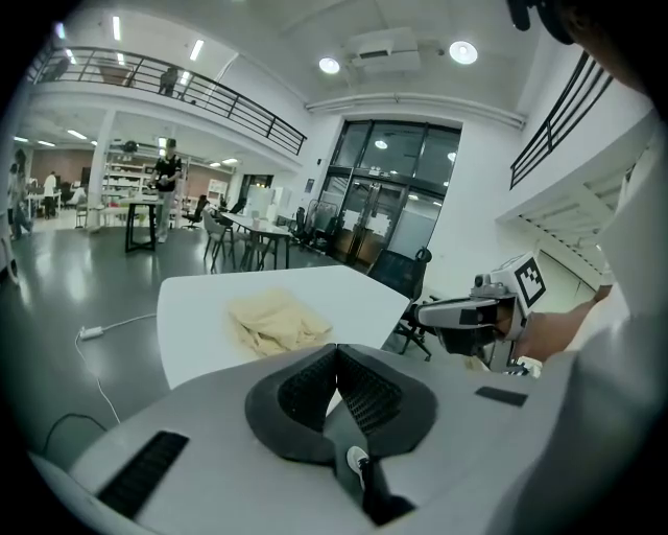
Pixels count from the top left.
**Question:** Need the farther of the point at (402, 157) and the point at (344, 153) from the camera.
a. the point at (402, 157) b. the point at (344, 153)
**Answer:** b

**Question:** Need the farther of the point at (352, 166) and the point at (409, 215) from the camera.
a. the point at (352, 166) b. the point at (409, 215)
**Answer:** a

**Question:** Need the farther of the point at (279, 133) and the point at (244, 343) from the camera.
a. the point at (279, 133) b. the point at (244, 343)
**Answer:** a

